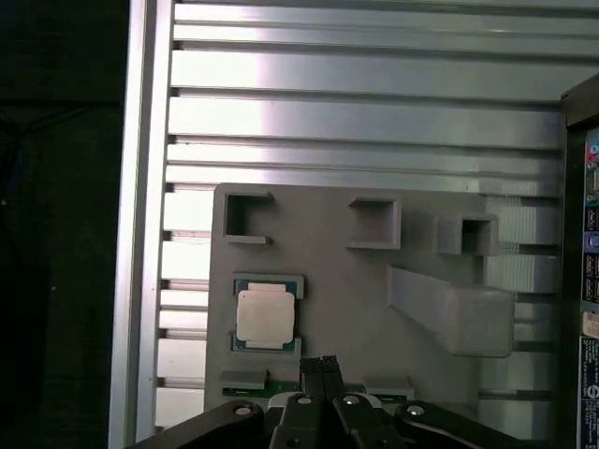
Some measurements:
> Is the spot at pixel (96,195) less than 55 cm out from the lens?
No.
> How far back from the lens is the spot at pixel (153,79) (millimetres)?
About 308 mm.
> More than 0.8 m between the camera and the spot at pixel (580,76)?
No.
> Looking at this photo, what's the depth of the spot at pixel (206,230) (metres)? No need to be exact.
About 0.31 m.
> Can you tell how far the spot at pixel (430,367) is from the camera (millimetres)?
About 294 mm.
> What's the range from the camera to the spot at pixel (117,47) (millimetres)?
About 1161 mm.
